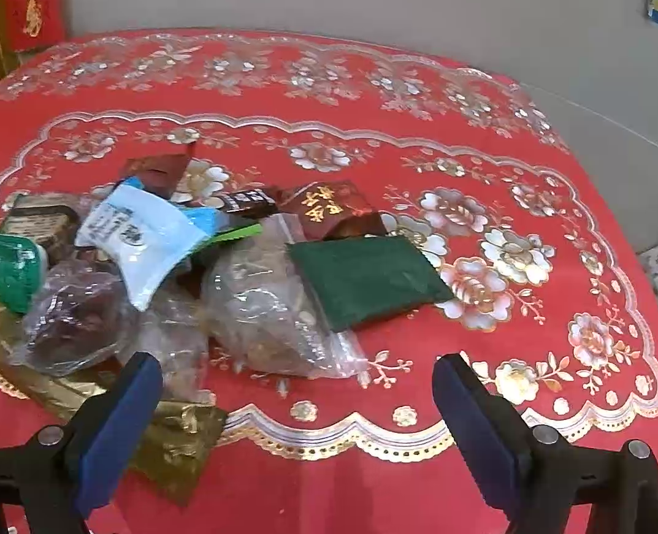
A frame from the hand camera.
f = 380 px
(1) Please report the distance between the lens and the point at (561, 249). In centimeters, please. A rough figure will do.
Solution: 27
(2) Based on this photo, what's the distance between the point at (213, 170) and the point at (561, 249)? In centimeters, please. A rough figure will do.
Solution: 29
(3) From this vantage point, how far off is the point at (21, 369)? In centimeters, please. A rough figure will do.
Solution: 11
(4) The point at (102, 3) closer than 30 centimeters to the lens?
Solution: No
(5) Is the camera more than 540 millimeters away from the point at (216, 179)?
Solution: No
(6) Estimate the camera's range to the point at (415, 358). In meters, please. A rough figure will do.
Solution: 0.19
